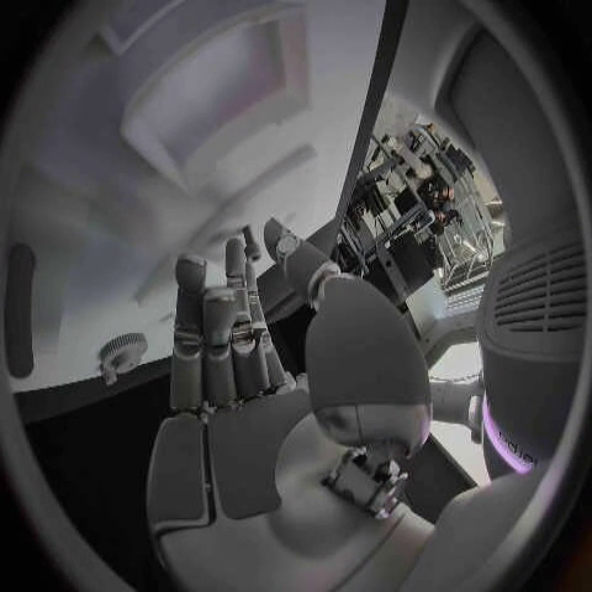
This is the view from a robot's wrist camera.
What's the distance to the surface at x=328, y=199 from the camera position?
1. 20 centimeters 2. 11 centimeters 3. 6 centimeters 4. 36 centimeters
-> 1
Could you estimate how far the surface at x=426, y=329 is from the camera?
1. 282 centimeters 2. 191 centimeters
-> 1
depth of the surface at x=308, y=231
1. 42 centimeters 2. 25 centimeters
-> 2
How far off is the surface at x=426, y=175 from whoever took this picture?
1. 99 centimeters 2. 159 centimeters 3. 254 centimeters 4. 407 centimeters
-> 2
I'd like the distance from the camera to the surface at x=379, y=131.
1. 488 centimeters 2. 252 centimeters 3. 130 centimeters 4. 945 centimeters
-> 3
